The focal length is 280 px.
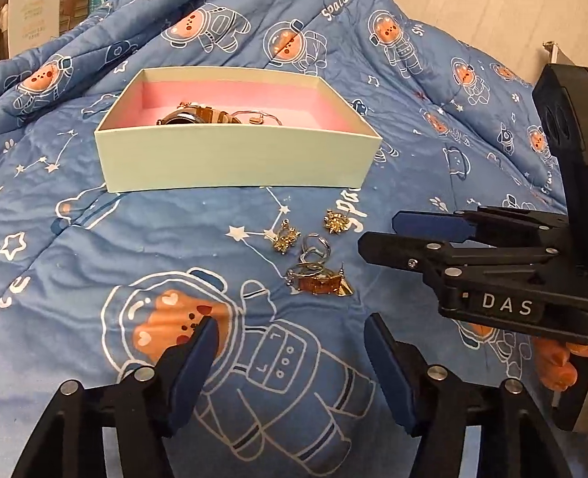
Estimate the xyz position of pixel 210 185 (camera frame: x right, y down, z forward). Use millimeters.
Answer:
(-58, -38, 186)

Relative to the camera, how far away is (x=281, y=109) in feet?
0.995

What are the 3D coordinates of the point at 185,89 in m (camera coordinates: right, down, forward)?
(-0.116, -0.161, 0.252)

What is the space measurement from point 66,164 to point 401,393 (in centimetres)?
25.7

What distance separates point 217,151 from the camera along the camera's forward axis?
0.168 m

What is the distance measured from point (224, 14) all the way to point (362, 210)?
1.015 ft

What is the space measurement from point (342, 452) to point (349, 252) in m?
0.119

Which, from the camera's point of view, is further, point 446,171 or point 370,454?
point 446,171

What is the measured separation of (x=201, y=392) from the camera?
0.097 m

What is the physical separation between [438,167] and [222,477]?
0.357 meters

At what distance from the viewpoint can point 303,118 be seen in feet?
0.985

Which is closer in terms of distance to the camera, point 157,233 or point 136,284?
point 136,284

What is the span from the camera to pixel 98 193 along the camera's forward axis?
0.157m

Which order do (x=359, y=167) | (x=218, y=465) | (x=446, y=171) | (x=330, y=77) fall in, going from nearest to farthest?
(x=218, y=465), (x=359, y=167), (x=446, y=171), (x=330, y=77)

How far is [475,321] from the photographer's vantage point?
8.7 cm

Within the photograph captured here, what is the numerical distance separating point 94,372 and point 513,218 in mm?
238

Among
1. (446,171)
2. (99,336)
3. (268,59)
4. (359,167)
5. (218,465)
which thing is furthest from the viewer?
(268,59)

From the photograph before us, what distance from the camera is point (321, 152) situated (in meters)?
0.189

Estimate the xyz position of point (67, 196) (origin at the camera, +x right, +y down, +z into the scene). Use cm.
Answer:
(-15.7, -3.1, 14.5)

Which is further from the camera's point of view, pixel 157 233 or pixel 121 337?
pixel 157 233

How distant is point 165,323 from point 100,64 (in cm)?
33.2

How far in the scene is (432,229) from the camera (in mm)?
172

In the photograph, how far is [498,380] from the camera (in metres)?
0.129
